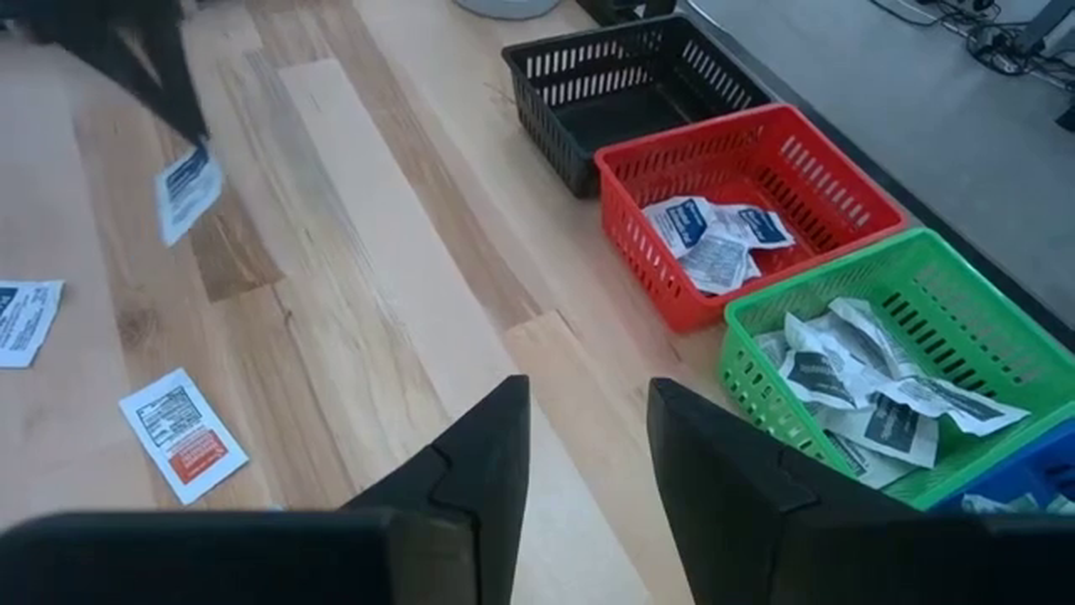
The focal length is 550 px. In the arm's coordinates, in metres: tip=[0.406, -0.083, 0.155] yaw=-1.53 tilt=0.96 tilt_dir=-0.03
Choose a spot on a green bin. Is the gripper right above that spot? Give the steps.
Green bin: at (971, 338)
Where the gripper would land: (522, 551)
Error right in the picture ≈ 0.246 m
Error up in the picture ≈ 0.108 m
Picture right, in the arm's axes = (cos(yaw), sin(yaw)) = (cos(-1.53), sin(-1.53)) = (0.041, -0.999)
Picture up, in the arm's axes = (-sin(yaw), cos(yaw)) = (0.999, 0.041)
Move = error right × picture right + error up × picture up = 0.246 × (0.041, -0.999) + 0.108 × (0.999, 0.041) = (0.118, -0.241) m
New position = tip + move = (0.406, -0.083) + (0.118, -0.241) = (0.524, -0.324) m
Distance to move = √(0.118² + (-0.241)²) = 0.268 m
Lined up (within 0.02 m)? 0.268 ≥ 0.02, so no
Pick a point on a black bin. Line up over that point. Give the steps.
Black bin: at (617, 83)
Where the gripper would land: (522, 551)
Error right in the picture ≈ 0.066 m
Error up in the picture ≈ 0.333 m
Picture right, in the arm's axes = (cos(yaw), sin(yaw)) = (cos(-1.53), sin(-1.53)) = (0.041, -0.999)
Picture up, in the arm's axes = (-sin(yaw), cos(yaw)) = (0.999, 0.041)
Move = error right × picture right + error up × picture up = 0.066 × (0.041, -0.999) + 0.333 × (0.999, 0.041) = (0.335, -0.052) m
New position = tip + move = (0.406, -0.083) + (0.335, -0.052) = (0.741, -0.135) m
Distance to move = √(0.335² + (-0.052)²) = 0.339 m
Lined up to begin with (within 0.02 m)? 0.339 ≥ 0.02, so no
